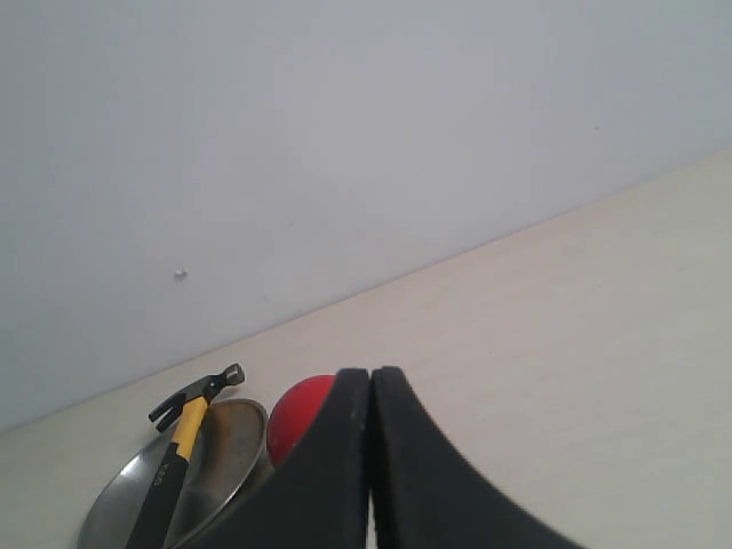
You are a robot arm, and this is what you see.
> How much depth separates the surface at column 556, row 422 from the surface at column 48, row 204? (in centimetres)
The gap is 34.0cm.
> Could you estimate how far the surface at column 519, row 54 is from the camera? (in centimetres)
Maybe 58.0cm.
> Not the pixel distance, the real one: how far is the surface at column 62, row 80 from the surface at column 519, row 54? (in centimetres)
That's roughly 50.9cm.
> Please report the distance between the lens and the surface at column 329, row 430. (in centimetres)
9.0cm.
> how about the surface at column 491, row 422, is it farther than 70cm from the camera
No
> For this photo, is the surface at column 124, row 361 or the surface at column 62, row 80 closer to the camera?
It's the surface at column 62, row 80.
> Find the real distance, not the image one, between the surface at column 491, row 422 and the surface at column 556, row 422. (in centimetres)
~4.9cm
